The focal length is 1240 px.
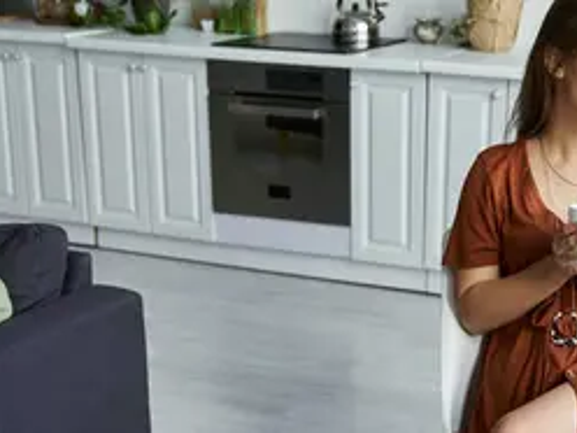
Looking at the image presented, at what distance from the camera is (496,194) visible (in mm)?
1718

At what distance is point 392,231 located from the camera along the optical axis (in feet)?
12.9

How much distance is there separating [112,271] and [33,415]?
7.17 ft

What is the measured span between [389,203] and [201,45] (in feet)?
2.63

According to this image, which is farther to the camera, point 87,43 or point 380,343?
point 87,43

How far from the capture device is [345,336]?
3615 millimetres

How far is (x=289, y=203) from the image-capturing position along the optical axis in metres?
4.08

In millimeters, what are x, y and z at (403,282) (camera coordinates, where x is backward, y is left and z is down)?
(-4010, -374, 216)

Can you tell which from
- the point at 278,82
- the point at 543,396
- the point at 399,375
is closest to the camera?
the point at 543,396

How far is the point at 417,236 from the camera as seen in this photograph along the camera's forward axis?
389cm

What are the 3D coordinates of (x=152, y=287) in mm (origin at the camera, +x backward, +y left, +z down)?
(-4137, 445, 234)

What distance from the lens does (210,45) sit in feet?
13.2

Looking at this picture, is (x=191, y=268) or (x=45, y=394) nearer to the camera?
(x=45, y=394)

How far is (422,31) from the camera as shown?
408 cm

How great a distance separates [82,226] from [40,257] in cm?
222

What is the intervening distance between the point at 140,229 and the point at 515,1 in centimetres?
153

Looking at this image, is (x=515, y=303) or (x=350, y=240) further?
(x=350, y=240)

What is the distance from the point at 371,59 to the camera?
374 cm

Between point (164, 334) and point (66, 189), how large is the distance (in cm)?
101

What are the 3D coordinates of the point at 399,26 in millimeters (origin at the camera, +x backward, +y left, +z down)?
(-4249, -381, -655)

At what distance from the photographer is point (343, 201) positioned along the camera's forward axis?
398 cm

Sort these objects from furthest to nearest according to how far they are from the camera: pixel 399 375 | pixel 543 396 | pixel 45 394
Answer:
pixel 399 375 > pixel 45 394 > pixel 543 396

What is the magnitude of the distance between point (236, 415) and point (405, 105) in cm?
118
